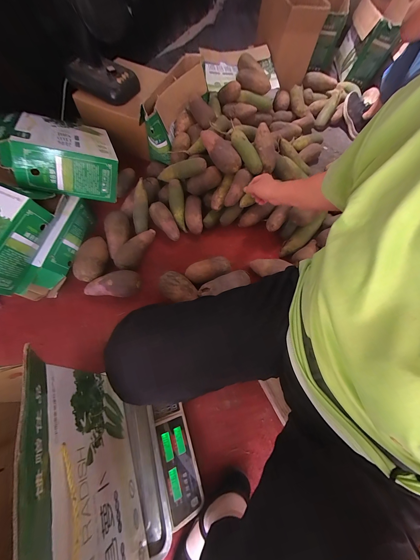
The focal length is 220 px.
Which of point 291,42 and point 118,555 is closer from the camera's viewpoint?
point 118,555

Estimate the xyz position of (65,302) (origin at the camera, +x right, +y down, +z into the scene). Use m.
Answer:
(-0.445, 0.070, 0.690)

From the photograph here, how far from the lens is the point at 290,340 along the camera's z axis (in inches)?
12.90

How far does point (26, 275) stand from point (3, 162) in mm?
309

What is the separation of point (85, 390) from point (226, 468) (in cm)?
41.3

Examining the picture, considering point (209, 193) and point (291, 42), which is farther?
point (291, 42)

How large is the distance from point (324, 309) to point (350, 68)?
5.608ft

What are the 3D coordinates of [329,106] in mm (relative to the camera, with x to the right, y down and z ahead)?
(598, -867, 1123)

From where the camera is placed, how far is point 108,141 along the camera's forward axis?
0.813 metres

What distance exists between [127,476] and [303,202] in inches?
26.35

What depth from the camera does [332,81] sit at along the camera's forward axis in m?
1.191

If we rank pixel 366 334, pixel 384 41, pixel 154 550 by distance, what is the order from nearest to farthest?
1. pixel 366 334
2. pixel 154 550
3. pixel 384 41

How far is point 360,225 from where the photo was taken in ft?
0.765

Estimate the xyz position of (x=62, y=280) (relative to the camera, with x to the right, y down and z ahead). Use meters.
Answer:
(-0.475, 0.001, 0.722)

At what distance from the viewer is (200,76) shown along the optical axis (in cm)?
91.7

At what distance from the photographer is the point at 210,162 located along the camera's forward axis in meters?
0.845

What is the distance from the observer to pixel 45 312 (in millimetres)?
673

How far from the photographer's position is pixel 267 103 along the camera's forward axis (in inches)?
43.10

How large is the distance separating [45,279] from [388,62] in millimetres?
1963

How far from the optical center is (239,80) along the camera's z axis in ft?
3.337

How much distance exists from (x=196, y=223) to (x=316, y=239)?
16.98 inches

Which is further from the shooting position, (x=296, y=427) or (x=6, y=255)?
(x=6, y=255)

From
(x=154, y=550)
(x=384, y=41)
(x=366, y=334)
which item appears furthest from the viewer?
(x=384, y=41)
